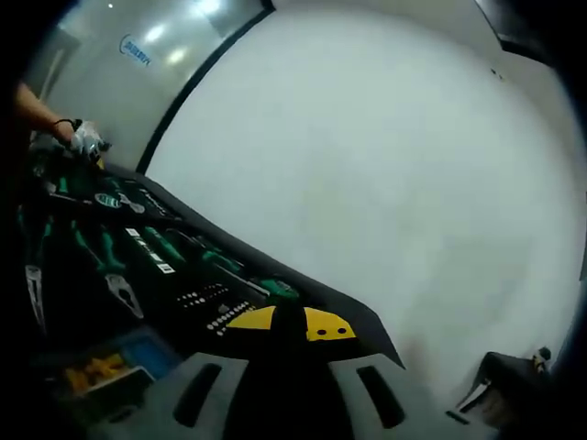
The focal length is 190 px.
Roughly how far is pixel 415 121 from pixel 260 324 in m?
0.747

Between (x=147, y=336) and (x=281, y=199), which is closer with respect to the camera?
(x=147, y=336)

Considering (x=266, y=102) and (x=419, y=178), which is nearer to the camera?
(x=419, y=178)

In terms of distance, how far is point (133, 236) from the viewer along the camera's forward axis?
18.4 centimetres

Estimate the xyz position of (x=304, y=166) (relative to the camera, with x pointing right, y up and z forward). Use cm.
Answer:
(4.5, 17.1, 61.1)

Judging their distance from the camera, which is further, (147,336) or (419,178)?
(419,178)

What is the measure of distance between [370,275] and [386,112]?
0.556 m

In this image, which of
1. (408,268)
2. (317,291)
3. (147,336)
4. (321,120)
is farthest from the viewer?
(321,120)

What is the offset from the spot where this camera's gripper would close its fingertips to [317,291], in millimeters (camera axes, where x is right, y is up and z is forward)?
(50, -108, 291)

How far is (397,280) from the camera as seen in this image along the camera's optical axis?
1.642ft

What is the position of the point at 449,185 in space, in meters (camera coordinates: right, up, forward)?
(0.521, 0.111, 0.474)

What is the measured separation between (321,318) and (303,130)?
644 millimetres

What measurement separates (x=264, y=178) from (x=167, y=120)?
75.1cm

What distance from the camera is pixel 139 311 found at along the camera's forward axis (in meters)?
0.096

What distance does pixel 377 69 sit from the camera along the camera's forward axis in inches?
22.63

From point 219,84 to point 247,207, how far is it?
2.293ft

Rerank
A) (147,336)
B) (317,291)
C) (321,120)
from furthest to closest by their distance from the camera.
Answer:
1. (321,120)
2. (317,291)
3. (147,336)

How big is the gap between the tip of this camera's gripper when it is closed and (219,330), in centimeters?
7.7

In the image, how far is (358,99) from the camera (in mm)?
585

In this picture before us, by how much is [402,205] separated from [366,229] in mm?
136

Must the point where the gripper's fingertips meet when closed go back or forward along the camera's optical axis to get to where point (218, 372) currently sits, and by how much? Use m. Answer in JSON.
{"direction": "back", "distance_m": 0.078}

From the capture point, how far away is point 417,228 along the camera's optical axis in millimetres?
498

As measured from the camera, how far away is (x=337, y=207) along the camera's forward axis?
0.572 metres

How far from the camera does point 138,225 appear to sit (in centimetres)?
22.0

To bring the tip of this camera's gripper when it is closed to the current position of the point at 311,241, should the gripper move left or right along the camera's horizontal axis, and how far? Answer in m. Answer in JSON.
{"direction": "right", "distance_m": 0.050}

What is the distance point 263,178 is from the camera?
0.644 m

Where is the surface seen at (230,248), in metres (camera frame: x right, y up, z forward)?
(-0.121, -0.059, 0.375)
